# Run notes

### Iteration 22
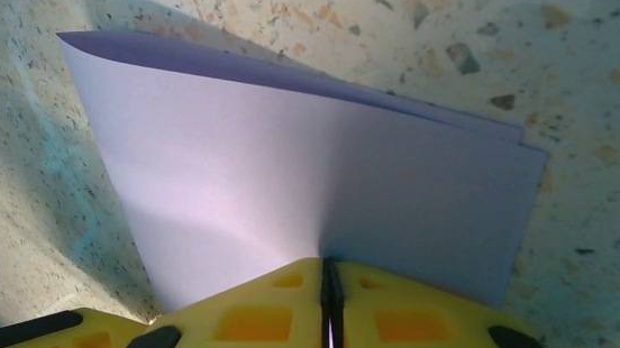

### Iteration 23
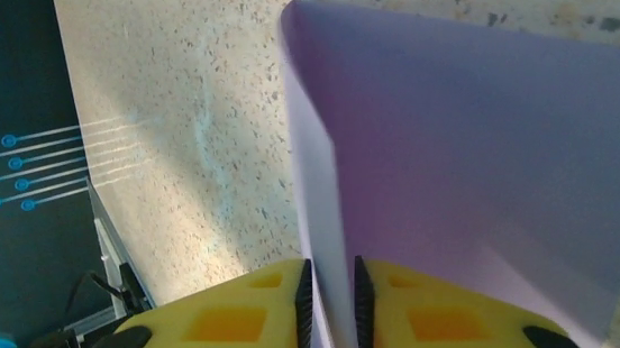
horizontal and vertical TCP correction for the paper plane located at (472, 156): 3.0cm to the right, then 2.2cm up
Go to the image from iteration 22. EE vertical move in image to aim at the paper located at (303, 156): up
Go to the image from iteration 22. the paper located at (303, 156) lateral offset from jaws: 0.6cm to the left
